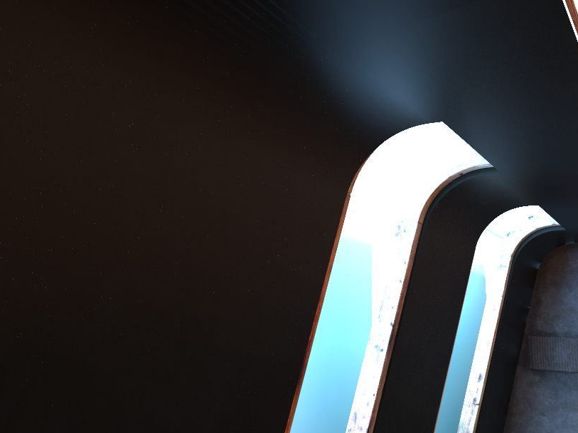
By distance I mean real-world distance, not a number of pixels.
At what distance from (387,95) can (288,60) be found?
2.51 ft

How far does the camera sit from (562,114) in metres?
3.56

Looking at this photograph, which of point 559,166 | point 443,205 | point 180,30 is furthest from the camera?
point 443,205

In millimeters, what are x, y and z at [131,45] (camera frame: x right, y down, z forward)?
(-602, -650, 2323)

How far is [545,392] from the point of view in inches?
360

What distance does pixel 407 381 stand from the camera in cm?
567

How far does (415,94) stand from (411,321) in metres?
2.65

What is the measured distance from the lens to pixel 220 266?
315cm

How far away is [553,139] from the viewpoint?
4.05m

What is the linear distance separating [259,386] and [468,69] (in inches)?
82.2

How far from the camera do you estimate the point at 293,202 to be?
3.57 metres

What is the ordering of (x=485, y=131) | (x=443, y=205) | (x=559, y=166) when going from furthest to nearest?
1. (x=443, y=205)
2. (x=559, y=166)
3. (x=485, y=131)

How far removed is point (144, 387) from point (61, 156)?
3.88ft

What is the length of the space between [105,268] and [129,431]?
2.64 ft

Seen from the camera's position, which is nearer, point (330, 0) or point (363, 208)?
point (330, 0)

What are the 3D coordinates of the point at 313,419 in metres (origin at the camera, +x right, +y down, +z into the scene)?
(0.23, 1.83, 5.98)

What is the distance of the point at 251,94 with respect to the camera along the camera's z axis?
9.62 ft

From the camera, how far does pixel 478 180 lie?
526cm

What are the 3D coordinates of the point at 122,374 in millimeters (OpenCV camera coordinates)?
(-709, 663, 2769)

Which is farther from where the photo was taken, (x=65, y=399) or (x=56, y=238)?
(x=65, y=399)

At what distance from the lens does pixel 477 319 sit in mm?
10831

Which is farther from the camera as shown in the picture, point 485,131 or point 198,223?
point 485,131

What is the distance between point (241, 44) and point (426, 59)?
2.94ft
